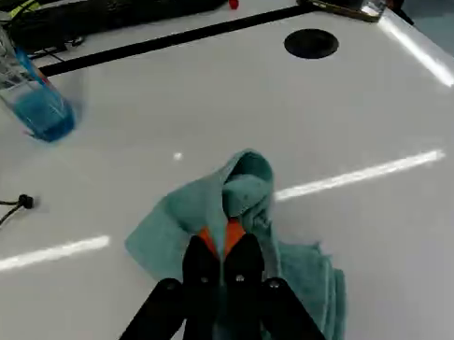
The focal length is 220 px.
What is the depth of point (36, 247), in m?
0.243
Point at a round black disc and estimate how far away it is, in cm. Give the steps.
Position in the image: (306, 43)
Endpoints: (284, 43), (338, 43)
Apparent size = 338 − 284 = 54 px
Real size ≈ 9.0 cm
Depth = focal length × real size ÷ apparent size = 220 × 9.0 ÷ 54 = 36.7 cm
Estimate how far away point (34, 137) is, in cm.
32.3
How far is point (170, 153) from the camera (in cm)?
29.3
